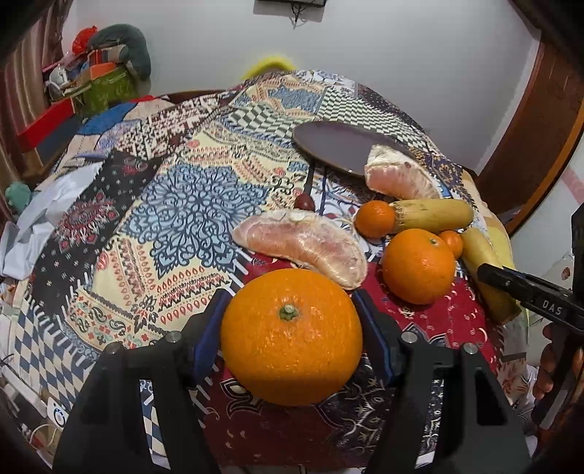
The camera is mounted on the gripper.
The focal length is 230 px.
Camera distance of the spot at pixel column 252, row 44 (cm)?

97.9

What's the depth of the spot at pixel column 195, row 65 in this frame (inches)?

40.9

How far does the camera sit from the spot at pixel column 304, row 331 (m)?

0.078

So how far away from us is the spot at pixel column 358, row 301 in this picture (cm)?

9.9

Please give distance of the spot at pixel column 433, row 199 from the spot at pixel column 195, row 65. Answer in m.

1.558

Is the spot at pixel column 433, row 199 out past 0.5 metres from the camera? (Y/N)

N

